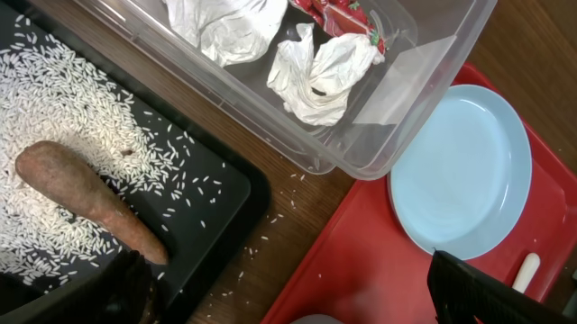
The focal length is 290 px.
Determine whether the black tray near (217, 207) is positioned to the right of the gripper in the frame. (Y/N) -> N
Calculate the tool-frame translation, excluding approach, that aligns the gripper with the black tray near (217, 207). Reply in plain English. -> To line the gripper up with the black tray near (217, 207) in its own frame, it should move 6.2cm left and 7.7cm down.
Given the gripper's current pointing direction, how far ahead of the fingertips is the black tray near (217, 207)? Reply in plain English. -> The remaining forward travel before the fingers are even with the black tray near (217, 207) is 14.4cm.
